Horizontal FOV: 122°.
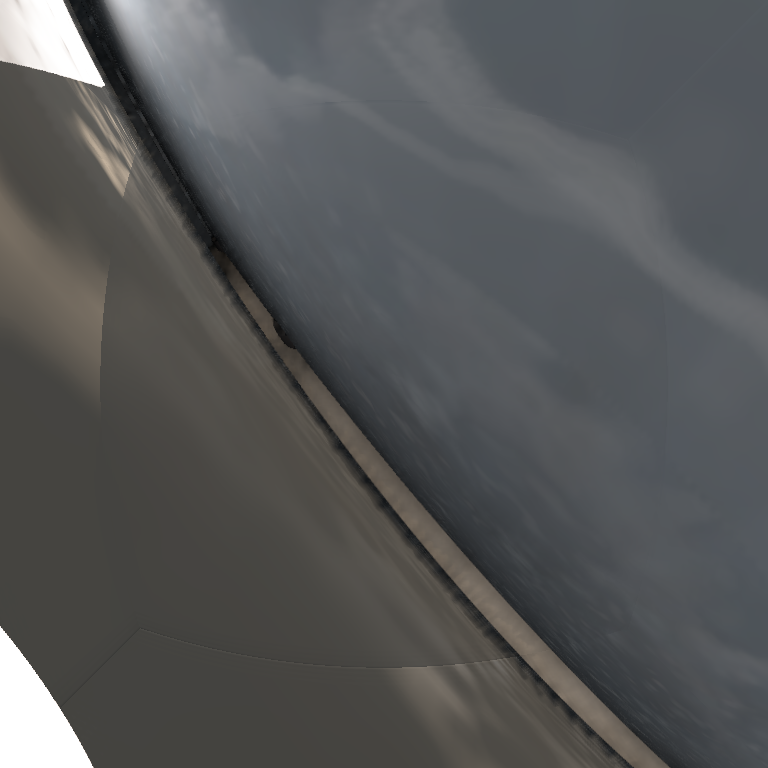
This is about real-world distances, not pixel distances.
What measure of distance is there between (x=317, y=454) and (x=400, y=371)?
102 millimetres

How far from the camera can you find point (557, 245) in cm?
7.2

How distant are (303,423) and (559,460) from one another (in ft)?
0.579

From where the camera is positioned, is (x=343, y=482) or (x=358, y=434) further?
(x=358, y=434)

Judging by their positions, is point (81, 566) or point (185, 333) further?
point (185, 333)

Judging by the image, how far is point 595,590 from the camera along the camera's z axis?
0.612ft

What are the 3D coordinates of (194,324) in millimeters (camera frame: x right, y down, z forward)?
(-59, -18, 100)

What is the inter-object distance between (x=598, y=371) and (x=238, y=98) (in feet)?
0.790

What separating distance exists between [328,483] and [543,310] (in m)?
0.109

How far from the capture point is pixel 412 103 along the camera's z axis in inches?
2.93

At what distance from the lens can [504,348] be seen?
122mm

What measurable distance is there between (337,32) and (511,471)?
0.712 ft

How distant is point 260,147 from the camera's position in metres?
0.194

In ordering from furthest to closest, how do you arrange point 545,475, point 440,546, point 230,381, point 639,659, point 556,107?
point 440,546
point 639,659
point 545,475
point 230,381
point 556,107

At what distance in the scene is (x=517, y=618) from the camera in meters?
0.882

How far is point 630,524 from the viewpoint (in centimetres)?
11.0

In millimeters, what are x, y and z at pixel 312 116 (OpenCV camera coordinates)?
(-29, -109, 117)

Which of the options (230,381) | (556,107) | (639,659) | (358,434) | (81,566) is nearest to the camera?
(81,566)

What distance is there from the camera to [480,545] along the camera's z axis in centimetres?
54.0

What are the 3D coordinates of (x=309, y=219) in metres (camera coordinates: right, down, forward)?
(-0.048, -0.106, 0.213)

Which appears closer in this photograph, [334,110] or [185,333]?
[185,333]

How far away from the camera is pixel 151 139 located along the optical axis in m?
1.566

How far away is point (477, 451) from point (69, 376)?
22.9 cm
